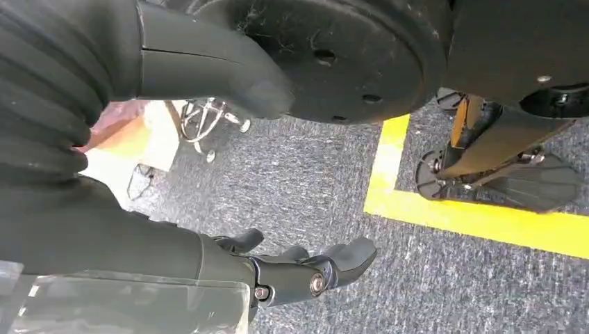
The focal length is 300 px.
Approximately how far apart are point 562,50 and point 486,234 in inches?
17.08

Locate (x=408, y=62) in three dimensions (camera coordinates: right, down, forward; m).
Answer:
(0.038, -0.036, 0.100)

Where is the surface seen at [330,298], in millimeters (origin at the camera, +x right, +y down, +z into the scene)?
(76, 278, 646)

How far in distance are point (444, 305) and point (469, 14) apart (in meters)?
0.51

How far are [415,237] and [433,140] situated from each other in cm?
19.6

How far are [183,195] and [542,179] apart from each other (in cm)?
107.3

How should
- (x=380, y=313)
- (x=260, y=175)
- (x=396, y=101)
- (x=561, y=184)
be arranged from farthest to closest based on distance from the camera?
(x=260, y=175) → (x=380, y=313) → (x=561, y=184) → (x=396, y=101)

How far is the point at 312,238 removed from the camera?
715 millimetres

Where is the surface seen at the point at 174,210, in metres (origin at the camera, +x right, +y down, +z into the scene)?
(-0.470, 0.162, 1.172)

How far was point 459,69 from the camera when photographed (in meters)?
0.17

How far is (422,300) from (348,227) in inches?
7.94

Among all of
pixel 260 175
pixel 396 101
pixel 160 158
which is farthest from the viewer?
pixel 160 158

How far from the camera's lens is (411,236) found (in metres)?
0.57

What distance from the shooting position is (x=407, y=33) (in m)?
0.09

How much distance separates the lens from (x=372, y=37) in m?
0.09

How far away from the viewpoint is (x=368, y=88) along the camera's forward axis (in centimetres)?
11.6

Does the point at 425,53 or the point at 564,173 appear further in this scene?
the point at 564,173

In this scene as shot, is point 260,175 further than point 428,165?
Yes

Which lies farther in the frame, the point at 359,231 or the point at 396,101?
the point at 359,231

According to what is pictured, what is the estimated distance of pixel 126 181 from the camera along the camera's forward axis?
1.28m

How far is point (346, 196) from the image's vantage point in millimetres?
688

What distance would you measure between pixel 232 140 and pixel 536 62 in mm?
953

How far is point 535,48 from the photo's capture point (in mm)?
141
